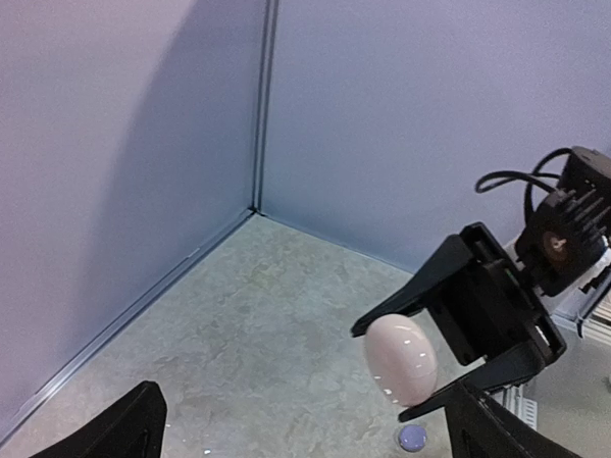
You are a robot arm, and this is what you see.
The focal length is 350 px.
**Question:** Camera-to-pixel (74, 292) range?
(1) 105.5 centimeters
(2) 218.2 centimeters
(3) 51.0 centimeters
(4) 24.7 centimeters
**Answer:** 3

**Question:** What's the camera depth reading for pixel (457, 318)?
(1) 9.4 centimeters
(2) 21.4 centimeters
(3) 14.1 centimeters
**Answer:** 2

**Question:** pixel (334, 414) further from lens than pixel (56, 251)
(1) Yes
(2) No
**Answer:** 1

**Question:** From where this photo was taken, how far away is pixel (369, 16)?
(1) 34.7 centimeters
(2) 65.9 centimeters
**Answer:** 2

